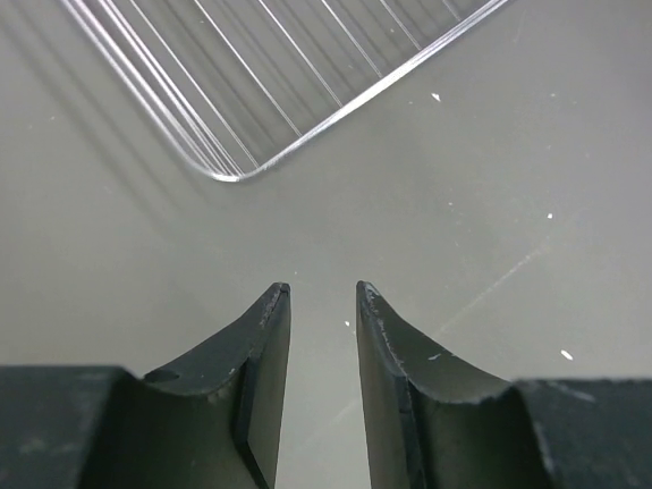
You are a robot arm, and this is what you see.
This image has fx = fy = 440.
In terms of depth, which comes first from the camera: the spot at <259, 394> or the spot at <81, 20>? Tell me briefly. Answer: That's the spot at <259, 394>.
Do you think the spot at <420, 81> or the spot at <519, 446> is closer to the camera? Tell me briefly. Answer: The nearer one is the spot at <519, 446>.
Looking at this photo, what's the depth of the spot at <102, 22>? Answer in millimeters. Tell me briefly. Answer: It's roughly 271 millimeters from the lens.
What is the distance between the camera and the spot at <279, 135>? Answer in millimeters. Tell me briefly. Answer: I'd estimate 277 millimeters.
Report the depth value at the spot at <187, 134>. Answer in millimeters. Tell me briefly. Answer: 273 millimeters from the camera.
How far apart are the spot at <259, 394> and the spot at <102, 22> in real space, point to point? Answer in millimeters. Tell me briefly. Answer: Somewhere around 283 millimeters.
